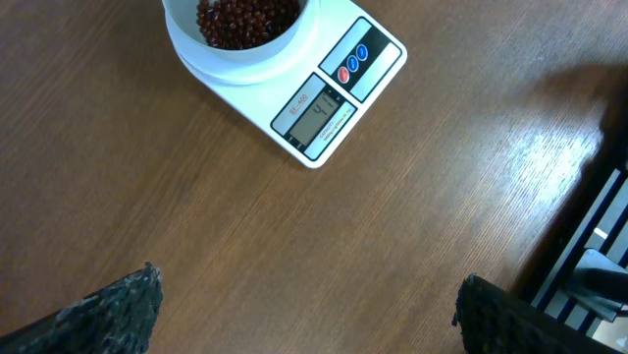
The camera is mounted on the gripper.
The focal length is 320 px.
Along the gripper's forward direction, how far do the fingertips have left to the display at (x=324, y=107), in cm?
about 23.1 cm
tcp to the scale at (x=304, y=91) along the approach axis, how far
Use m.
about 0.236 m
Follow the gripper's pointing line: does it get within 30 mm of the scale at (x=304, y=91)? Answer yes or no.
yes
